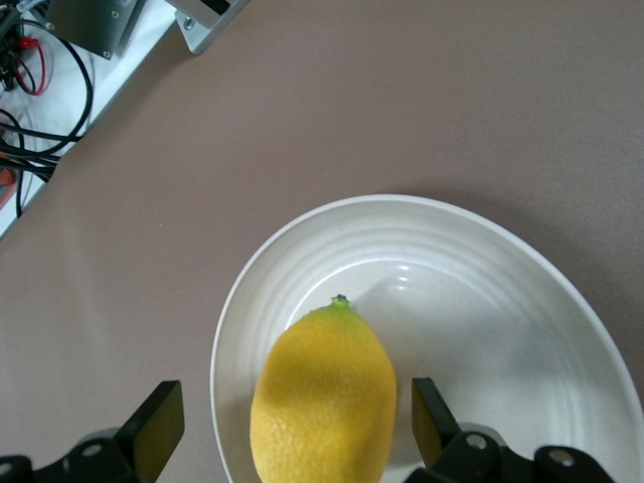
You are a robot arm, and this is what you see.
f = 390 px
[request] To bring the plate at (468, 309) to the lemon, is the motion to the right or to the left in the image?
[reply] Left.
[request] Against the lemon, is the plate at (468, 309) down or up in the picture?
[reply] Up.
